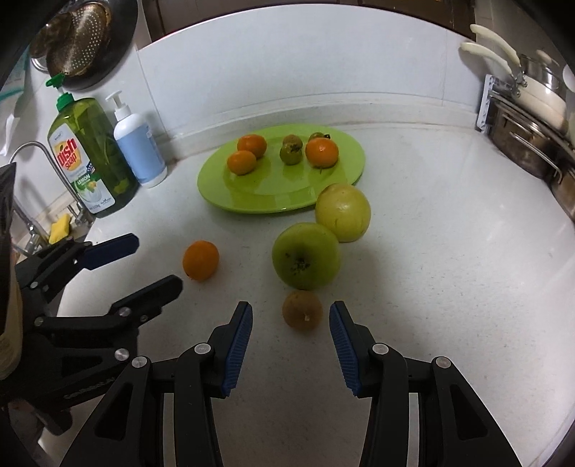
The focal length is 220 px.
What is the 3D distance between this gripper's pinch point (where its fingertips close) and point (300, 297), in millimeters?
16

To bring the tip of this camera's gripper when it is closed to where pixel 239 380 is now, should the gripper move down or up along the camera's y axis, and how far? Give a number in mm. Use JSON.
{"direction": "down", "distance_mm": 59}

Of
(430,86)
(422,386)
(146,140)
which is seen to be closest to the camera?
(422,386)

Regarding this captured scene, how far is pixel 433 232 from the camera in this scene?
0.628 feet

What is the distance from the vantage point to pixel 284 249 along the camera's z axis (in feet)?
0.491

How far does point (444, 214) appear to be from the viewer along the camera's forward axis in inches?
8.00

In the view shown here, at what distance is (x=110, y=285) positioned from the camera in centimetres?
20.4

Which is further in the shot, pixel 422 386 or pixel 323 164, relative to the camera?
pixel 323 164

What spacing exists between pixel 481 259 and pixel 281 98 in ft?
1.273

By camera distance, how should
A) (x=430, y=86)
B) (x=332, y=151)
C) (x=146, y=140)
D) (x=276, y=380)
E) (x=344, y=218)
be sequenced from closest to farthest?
(x=276, y=380), (x=344, y=218), (x=332, y=151), (x=146, y=140), (x=430, y=86)

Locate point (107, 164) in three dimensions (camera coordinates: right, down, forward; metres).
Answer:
(-0.298, -0.136, 0.251)

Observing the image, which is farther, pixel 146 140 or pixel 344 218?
pixel 146 140

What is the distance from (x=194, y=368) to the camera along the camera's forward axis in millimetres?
65

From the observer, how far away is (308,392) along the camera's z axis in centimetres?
12.5

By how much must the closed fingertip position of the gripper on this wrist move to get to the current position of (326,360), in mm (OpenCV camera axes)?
(24, 42, 9)

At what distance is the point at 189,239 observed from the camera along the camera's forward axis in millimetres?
230

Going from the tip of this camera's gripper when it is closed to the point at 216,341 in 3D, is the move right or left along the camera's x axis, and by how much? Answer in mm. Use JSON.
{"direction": "left", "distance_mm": 32}

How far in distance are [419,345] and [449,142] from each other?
0.390 metres

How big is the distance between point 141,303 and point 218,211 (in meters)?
0.163

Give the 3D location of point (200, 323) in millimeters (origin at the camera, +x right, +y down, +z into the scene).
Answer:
(-75, 63, 166)

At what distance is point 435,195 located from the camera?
0.224m

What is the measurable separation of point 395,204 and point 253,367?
211mm

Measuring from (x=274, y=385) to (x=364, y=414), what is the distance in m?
0.065

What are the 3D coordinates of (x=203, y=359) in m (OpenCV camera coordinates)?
(-0.032, 0.041, 0.070)

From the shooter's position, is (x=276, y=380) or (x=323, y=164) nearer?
(x=276, y=380)

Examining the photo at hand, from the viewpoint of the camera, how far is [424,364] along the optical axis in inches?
2.68

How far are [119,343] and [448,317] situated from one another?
0.723ft
